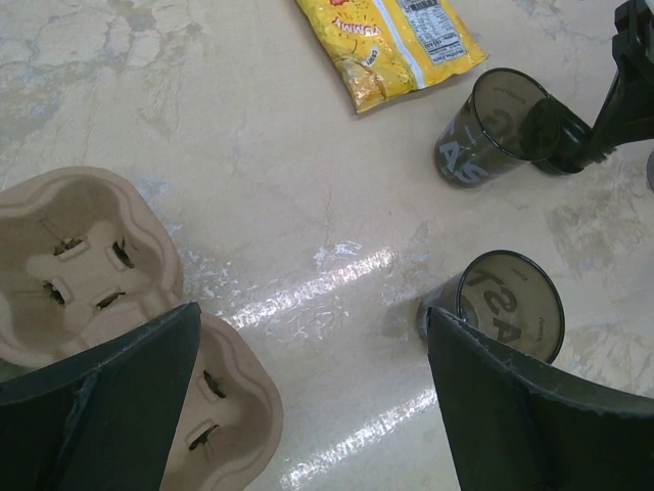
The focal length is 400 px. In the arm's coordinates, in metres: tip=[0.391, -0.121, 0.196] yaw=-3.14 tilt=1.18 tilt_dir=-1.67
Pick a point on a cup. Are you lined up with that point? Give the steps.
Cup: pixel (505, 128)
Where the gripper would land, going straight down: (266, 350)
Gap right in the image ≈ 0.217 m
Gap up in the image ≈ 0.212 m
Image right, in the arm's axes = (cos(yaw), sin(yaw)) = (cos(-3.14), sin(-3.14)) = (-1.000, -0.002)
Image up, in the arm's axes = (-sin(yaw), cos(yaw)) = (0.002, -1.000)
Move = gap right × image right + gap up × image up = 0.217 × (-1.000, -0.002) + 0.212 × (0.002, -1.000) = (-0.217, -0.212) m
Target = tip + move = (0.391, -0.121) + (-0.217, -0.212) = (0.174, -0.333) m
Distance to move = √((-0.217)² + (-0.212)²) = 0.303 m
Lined up (within 0.02 m)? 0.303 ≥ 0.02, so no
